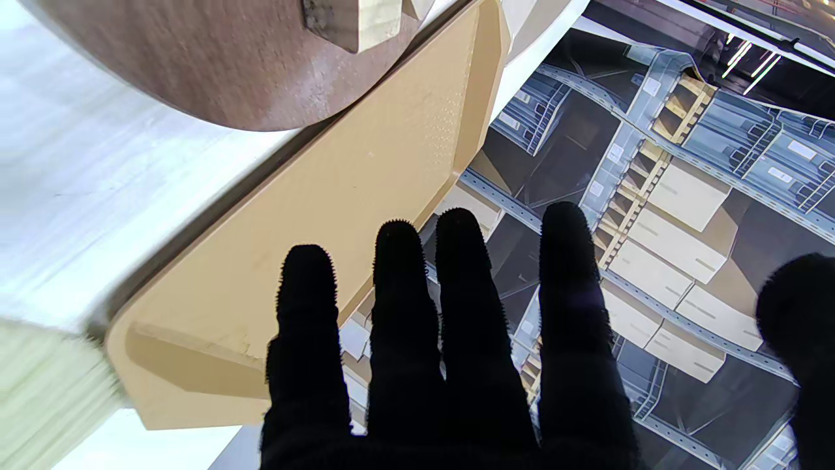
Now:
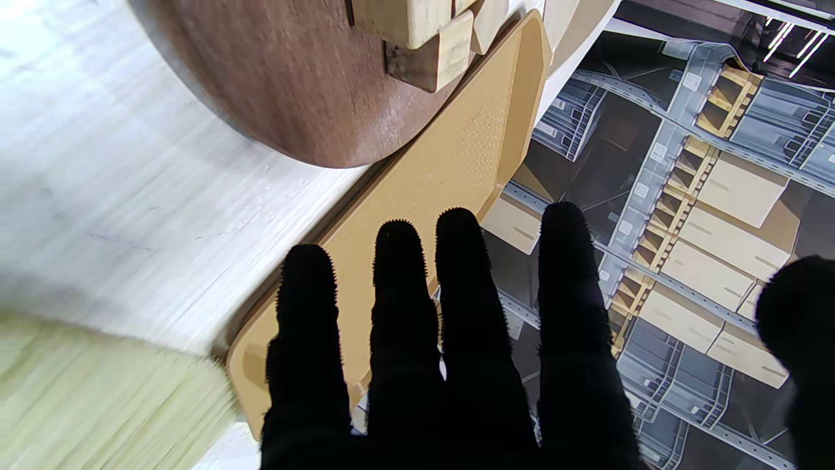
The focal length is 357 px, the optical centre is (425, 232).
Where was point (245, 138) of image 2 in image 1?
[117, 81]
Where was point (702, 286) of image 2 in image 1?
[645, 285]
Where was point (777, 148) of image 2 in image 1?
[724, 157]
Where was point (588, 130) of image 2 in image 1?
[550, 126]
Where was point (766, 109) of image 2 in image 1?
[717, 120]
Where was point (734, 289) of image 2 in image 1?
[674, 288]
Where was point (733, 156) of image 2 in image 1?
[683, 162]
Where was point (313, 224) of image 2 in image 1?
[222, 192]
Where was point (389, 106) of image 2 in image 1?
[311, 66]
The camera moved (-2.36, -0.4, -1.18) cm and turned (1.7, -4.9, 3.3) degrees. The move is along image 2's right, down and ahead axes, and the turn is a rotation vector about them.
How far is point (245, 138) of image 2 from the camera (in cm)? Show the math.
Match in image 1: (117, 81)
Lens distortion: small
Without the rotation = (117, 81) rotated by (-1.7, 4.9, -3.3) degrees = (163, 118)
Shift in x = 163 - 245 = -82 px
Pixels from centre = 163 - 425 = -262 px
Depth = (focal length × move right - pixels from centre × move ahead) / shift = (357 × (-2.36) - (-262) × (-1.18)) / (-82) = (-842.52 - 309.16) / (-82) = -1151.68 / (-82) = 14.0 cm
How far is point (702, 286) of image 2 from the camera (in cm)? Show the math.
Match in image 1: (645, 285)
Lens distortion: small
Without the rotation = (645, 285) rotated by (-1.7, 4.9, -3.3) degrees = (694, 285)
Shift in x = 694 - 702 = -8 px, too small to triangulate
Depth by eye ≈ 54.8 cm
